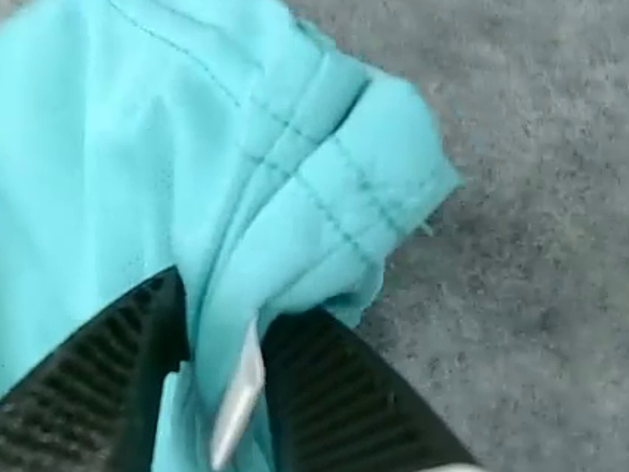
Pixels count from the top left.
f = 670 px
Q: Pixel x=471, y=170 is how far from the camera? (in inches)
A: The camera is 7.3 in from pixel x=471, y=170.
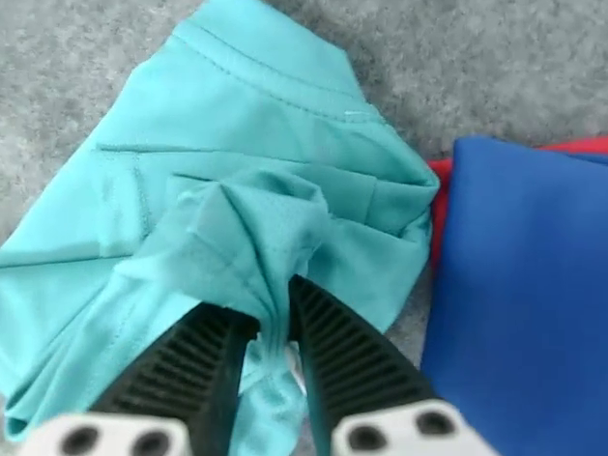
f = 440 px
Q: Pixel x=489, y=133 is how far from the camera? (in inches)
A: The camera is 6.1 in from pixel x=489, y=133.
